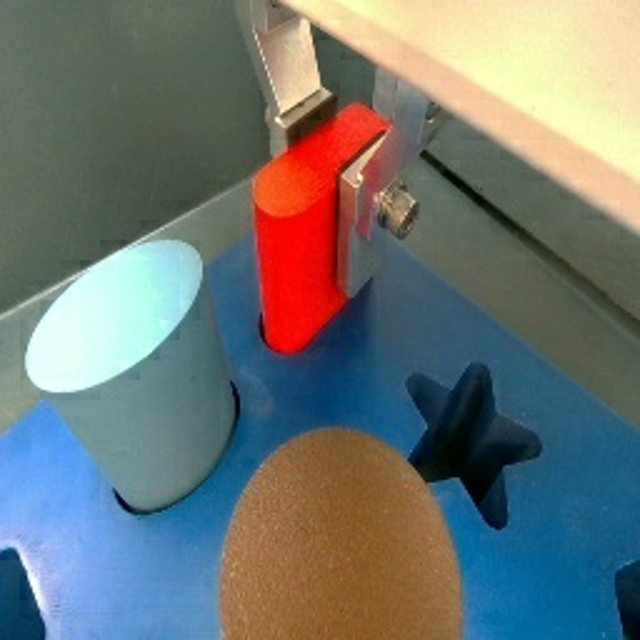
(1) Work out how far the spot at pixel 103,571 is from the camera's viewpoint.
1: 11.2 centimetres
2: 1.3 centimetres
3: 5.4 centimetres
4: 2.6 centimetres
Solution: 1
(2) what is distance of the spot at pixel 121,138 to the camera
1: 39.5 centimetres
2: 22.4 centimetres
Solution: 2
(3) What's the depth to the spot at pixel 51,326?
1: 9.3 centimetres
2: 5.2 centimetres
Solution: 1
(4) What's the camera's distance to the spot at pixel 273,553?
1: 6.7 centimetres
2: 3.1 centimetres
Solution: 1
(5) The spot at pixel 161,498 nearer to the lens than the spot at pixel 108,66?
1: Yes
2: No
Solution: 1
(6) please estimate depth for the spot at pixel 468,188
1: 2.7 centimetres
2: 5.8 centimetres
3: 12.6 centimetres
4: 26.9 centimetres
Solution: 4
